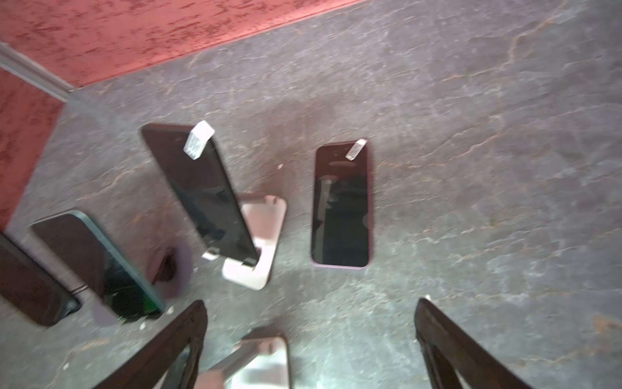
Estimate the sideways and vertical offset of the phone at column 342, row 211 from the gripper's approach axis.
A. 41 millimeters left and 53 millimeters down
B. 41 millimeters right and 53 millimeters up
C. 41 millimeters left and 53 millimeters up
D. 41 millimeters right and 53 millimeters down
D. 41 millimeters right and 53 millimeters down
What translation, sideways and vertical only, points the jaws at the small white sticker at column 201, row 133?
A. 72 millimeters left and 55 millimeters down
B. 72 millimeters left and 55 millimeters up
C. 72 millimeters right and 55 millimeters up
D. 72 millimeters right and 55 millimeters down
B. 72 millimeters left and 55 millimeters up
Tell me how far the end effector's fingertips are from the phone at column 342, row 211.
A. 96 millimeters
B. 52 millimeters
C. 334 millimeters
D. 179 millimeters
D. 179 millimeters
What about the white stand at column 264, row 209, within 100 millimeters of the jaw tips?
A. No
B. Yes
A. No
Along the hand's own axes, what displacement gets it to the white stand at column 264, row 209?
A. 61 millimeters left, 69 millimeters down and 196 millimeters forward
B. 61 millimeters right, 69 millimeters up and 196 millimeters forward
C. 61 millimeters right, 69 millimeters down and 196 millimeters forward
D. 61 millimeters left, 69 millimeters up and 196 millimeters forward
A. 61 millimeters left, 69 millimeters down and 196 millimeters forward
